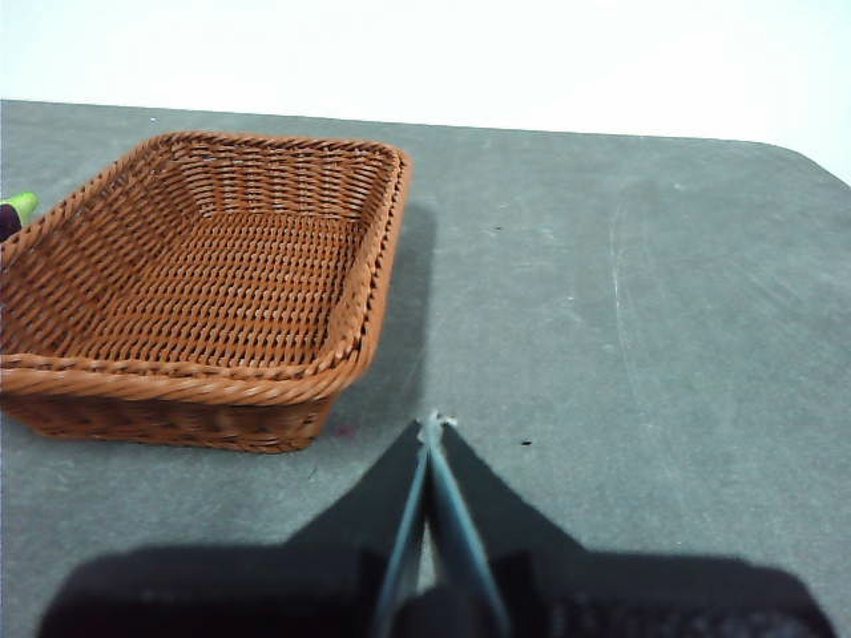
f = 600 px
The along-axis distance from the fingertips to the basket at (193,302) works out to 217 millimetres.
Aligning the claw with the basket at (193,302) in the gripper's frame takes 142 millimetres to the left and 47 millimetres down.
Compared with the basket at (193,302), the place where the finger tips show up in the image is lower.
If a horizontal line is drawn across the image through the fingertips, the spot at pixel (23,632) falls below it.
